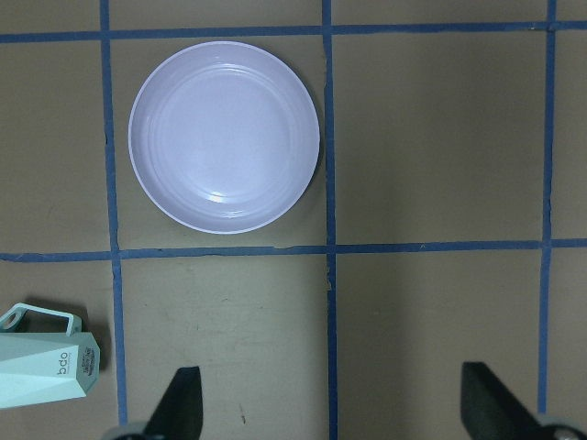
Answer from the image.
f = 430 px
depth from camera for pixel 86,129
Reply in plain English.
Pixel 86,129 lies at roughly 47.0 centimetres from the camera.
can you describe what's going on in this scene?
a round, pale plate sits on a tan surface that's marked into a grid with blue lines. a mint green cup with a handle lies on its side at the left edge, partly out of frame. dark gripper tips poke in along the bottom.
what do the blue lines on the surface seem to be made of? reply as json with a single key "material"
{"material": "tape"}
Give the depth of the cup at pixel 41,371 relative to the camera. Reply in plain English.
Relative to the camera, the cup at pixel 41,371 sits at a depth of 41.9 centimetres.
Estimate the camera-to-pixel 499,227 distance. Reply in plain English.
From the viewpoint of this photo, pixel 499,227 is 47.6 centimetres away.
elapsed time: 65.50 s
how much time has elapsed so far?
65.50 s have elapsed.
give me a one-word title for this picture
tableware
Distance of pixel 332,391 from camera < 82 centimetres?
Yes.
